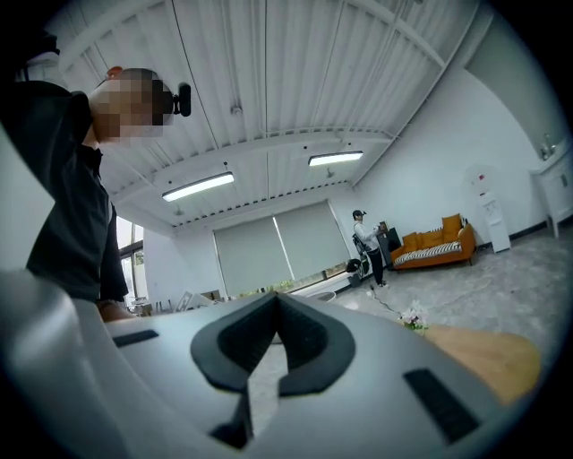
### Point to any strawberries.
No strawberries in view, so I can't say.

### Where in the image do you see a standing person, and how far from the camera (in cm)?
368,244, 257 cm

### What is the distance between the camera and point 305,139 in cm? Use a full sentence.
Along the camera's viewing axis, point 305,139 is 194 cm out.

